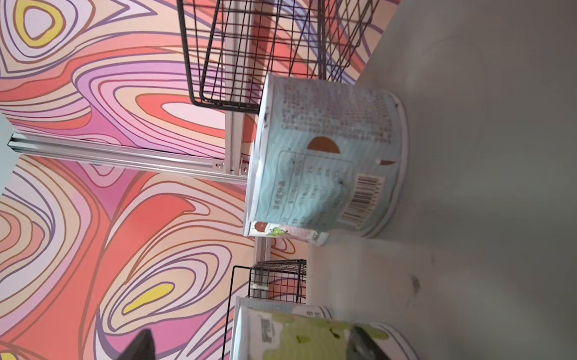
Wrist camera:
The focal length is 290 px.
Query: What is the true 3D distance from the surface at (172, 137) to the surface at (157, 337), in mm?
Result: 360 mm
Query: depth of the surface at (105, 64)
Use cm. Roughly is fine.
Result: 42 cm
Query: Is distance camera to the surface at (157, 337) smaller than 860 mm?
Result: Yes
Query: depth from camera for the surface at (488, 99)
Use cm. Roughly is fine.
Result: 9 cm
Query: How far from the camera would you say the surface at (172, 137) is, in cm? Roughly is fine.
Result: 58 cm
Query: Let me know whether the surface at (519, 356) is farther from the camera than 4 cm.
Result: Yes
